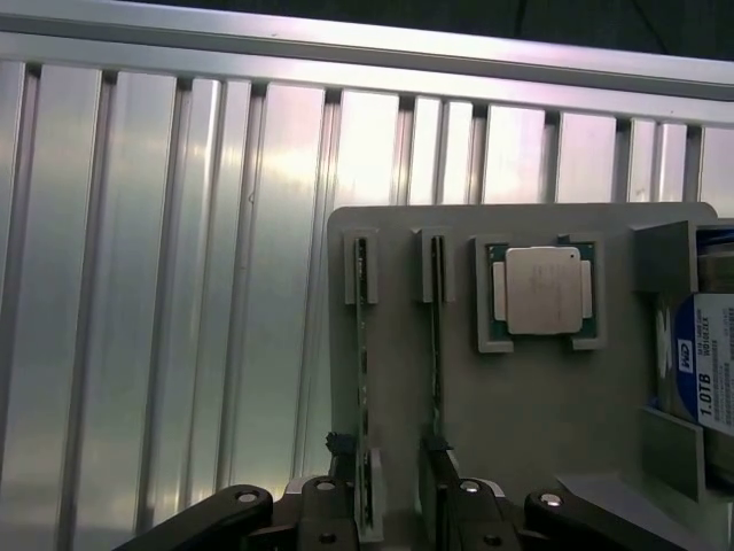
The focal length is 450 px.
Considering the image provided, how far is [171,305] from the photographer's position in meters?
0.233

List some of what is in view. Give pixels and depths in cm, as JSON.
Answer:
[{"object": "square silver CPU", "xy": [541, 290], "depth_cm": 22.1}, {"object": "grey holder", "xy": [539, 414], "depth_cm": 23.2}, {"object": "blue-labelled hard drive", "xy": [702, 372], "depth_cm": 20.0}]

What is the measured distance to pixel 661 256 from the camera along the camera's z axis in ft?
0.711

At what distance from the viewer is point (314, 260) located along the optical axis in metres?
0.236

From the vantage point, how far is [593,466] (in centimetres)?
23.3

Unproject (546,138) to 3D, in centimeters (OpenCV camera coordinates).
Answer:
(9.9, -7.8, 24.5)

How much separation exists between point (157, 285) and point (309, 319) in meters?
0.080

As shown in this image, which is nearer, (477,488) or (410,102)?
(477,488)

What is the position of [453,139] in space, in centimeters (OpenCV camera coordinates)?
(4.7, -7.6, 24.2)

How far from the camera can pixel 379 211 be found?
233 millimetres

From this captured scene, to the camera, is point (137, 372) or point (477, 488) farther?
point (137, 372)

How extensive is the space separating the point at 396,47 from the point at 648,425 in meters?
0.237

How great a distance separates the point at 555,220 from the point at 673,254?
0.182 ft

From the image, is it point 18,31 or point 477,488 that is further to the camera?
point 18,31

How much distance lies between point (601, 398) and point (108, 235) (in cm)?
27.0

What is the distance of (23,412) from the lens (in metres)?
0.229

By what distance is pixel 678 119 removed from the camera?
246 millimetres

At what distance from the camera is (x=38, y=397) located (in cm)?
22.9
